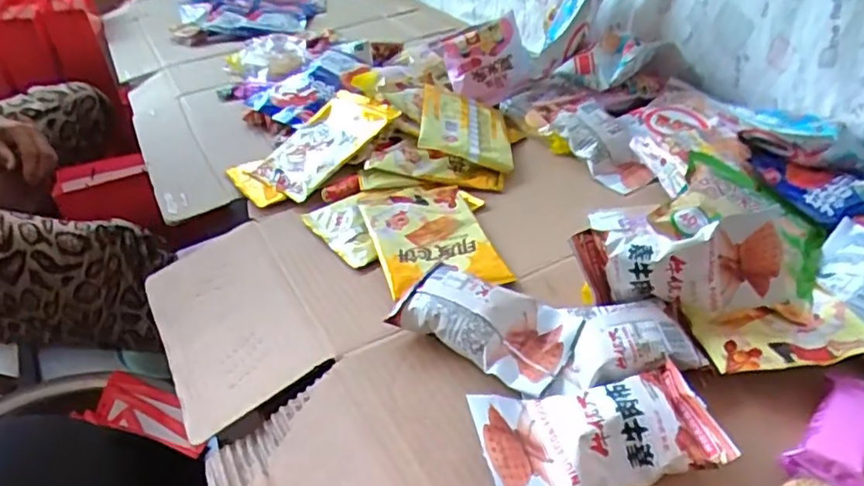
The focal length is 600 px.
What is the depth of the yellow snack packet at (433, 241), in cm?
54.0
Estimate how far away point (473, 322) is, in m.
0.42
